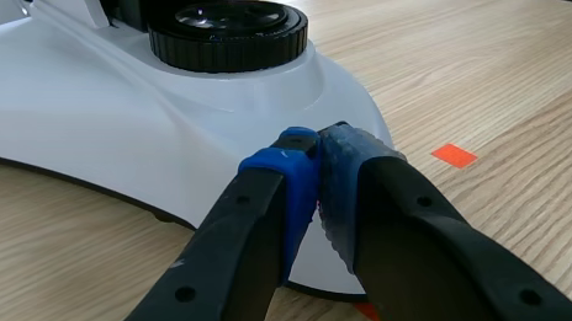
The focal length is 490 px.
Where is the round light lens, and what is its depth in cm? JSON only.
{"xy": [227, 35], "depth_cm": 17.7}
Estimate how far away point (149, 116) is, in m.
0.183
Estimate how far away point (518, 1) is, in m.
0.573
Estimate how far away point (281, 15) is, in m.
0.198
